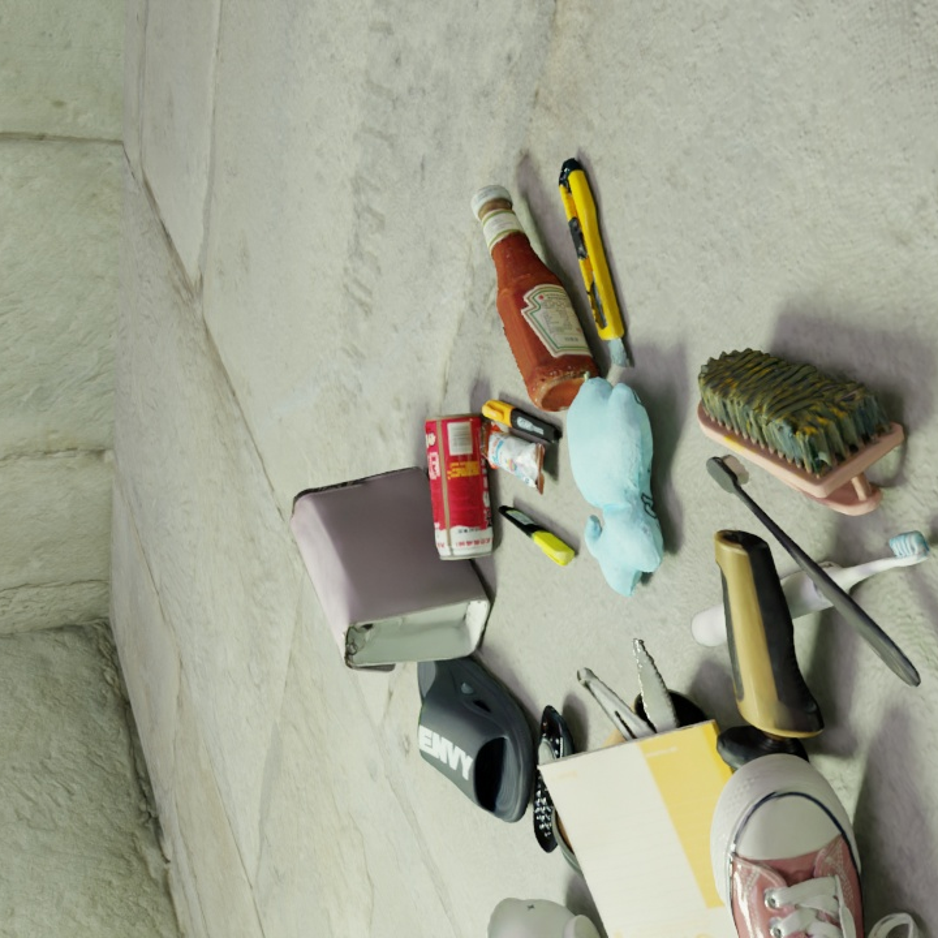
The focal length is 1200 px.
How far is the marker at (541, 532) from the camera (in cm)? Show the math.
Edges: (499, 506), (572, 561)
True span parallel to the image plane ≈ 7.9 cm
Span in the image = √((572 − 499)² + (561 − 506)²) = 91 px
Depth = focal length × true span / span in the image = 1200 × 7.9 / 91 = 104.2 cm
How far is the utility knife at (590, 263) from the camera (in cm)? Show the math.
Edges: (568, 158), (620, 368)
True span parallel to the image plane ≈ 16.4 cm
Span in the image = √((620 − 568)² + (368 − 158)²) = 216 px
Depth = focal length × true span / span in the image = 1200 × 16.4 / 216 = 91.1 cm
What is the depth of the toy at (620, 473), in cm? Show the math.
Edges: (595, 376), (630, 596)
True span parallel to the image plane ≈ 16.4 cm
Span in the image = √((630 − 595)² + (596 − 376)²) = 223 px
Depth = focal length × true span / span in the image = 1200 × 16.4 / 223 = 88.3 cm
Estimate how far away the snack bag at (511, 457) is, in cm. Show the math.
Edges: (489, 423), (543, 492)
True span parallel to the image plane ≈ 7.6 cm
Span in the image = √((543 − 489)² + (492 − 423)²) = 88 px
Depth = focal length × true span / span in the image = 1200 × 7.6 / 88 = 103.6 cm
